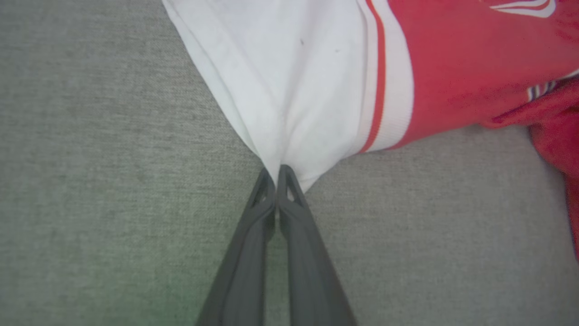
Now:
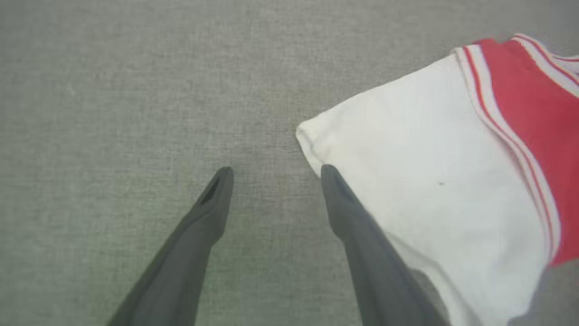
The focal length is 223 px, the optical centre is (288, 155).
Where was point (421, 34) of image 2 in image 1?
out of view
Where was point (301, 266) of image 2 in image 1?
[157, 103]
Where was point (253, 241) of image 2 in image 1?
[108, 74]
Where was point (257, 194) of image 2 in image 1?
[122, 32]
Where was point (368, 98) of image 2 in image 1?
out of view
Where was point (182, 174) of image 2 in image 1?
[52, 13]
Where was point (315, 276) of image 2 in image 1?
[172, 116]
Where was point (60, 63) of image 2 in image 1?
out of view
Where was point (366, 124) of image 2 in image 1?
out of view
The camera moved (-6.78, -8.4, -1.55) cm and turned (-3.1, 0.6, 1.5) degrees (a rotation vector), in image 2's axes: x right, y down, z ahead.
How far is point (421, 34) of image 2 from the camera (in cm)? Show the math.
Match in image 1: out of view, so can't triangulate
Estimated depth ≈ 16.2 cm
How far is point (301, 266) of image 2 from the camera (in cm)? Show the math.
Match in image 1: (157, 103)
Lens distortion: small
Corrected for the turn = (157, 103) rotated by (3.1, -0.6, -1.5) degrees = (150, 93)
Disparity in y = 93 − 266 = -173 px
Pixels from centre = 93 − 155 = -62 px
Depth = (focal length × move down − pixels from centre × move ahead) / disparity = (223 × (-8.4) − (-62) × (-1.55)) / (-173) = (-1873.2 − 96.1) / (-173) = -1969.3 / (-173) = 11.4 cm
